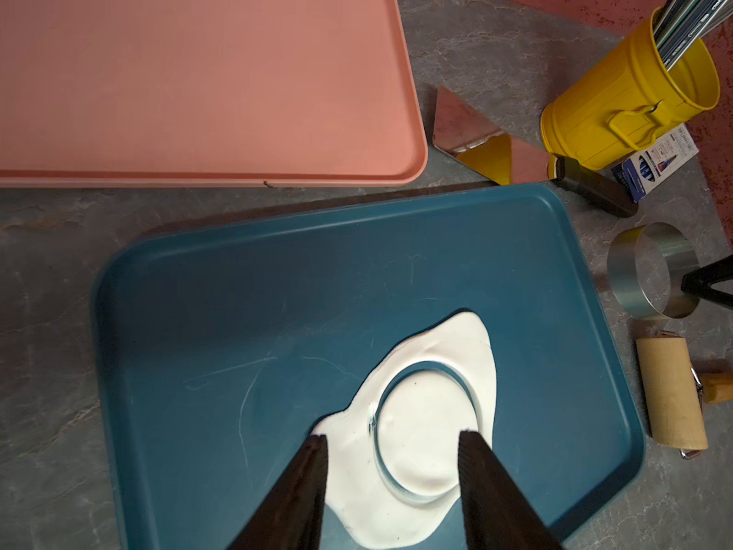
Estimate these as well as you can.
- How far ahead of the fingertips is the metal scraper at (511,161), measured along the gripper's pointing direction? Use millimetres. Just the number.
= 273
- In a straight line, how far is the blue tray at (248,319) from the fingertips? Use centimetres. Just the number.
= 13.7
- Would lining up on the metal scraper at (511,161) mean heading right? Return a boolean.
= True
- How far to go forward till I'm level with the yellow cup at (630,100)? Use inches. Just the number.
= 9.8
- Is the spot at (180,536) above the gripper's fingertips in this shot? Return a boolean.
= False
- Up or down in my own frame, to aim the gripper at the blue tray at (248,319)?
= down
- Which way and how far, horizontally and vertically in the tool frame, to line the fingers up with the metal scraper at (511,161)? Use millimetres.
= right by 123 / up by 40
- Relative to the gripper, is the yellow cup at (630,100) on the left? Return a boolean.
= False
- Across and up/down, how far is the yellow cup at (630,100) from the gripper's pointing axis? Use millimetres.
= right by 213 / up by 93
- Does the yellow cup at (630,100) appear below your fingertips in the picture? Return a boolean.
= False
